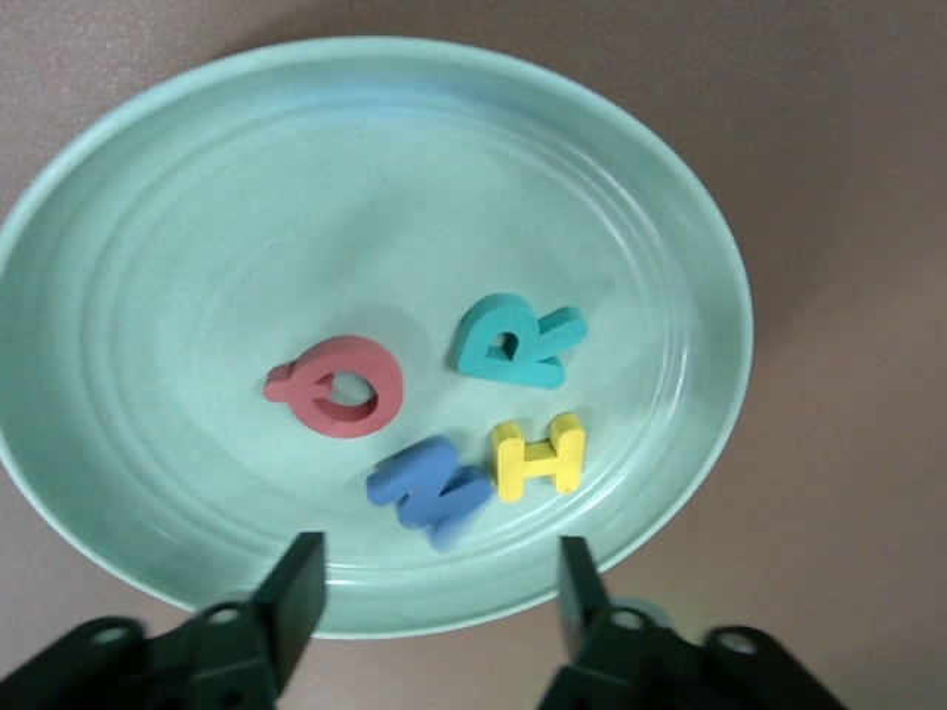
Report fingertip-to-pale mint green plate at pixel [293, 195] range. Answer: Right now, the pale mint green plate is 4.4 in from the gripper tips.
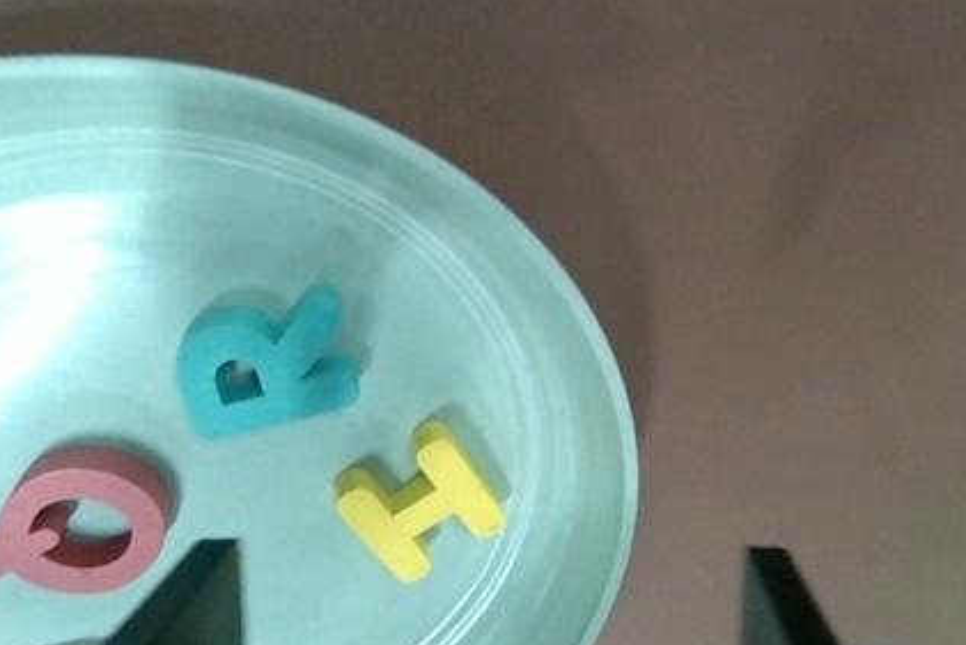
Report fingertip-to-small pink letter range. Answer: Right now, the small pink letter is 3.8 in from the gripper tips.
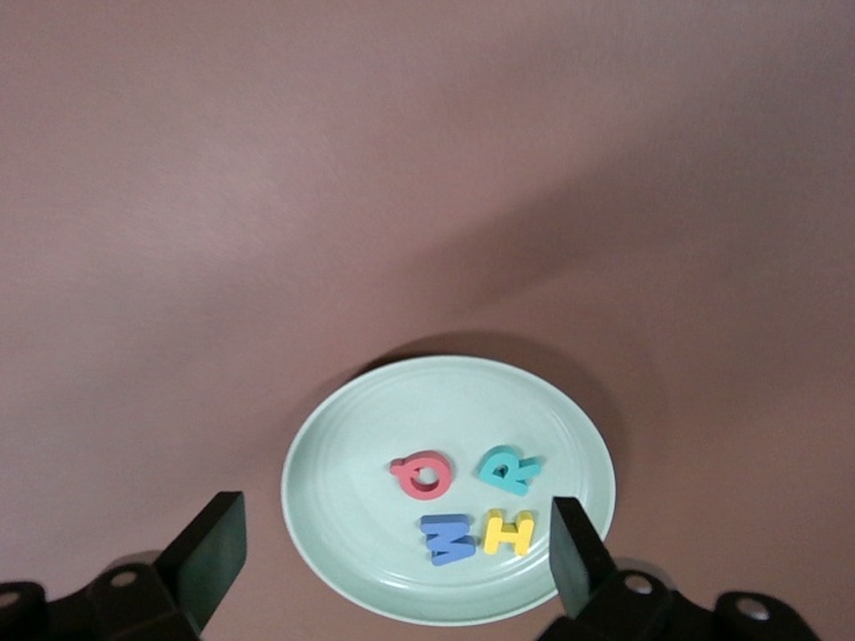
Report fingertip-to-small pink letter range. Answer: Right now, the small pink letter is 6.1 in from the gripper tips.
